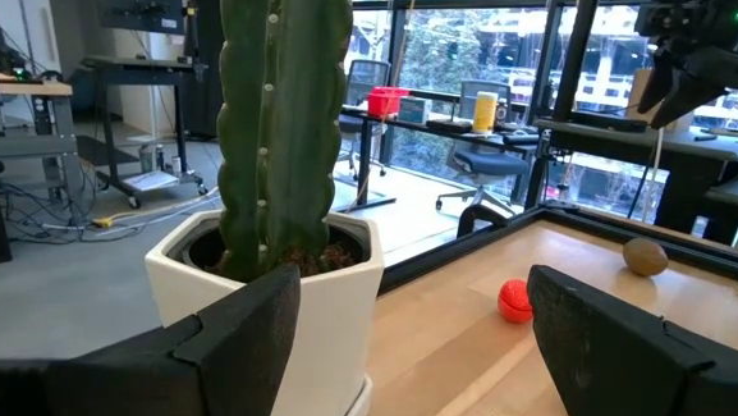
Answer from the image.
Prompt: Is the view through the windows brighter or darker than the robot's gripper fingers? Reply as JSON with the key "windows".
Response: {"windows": "brighter"}

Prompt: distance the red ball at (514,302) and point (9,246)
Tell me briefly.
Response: Straight-line distance, the red ball at (514,302) to point (9,246): 8.5 feet.

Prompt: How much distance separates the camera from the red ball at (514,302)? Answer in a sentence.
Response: Relative to the camera, the red ball at (514,302) sits at a depth of 1.4 feet.

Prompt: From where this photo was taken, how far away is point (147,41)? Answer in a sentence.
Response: In camera coordinates, point (147,41) has a depth of 11.6 feet.

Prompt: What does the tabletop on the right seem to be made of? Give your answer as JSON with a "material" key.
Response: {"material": "wood"}

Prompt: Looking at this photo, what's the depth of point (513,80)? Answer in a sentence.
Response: Relative to the camera, point (513,80) sits at a depth of 11.5 feet.

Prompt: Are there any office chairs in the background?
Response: Yes, near the windows.

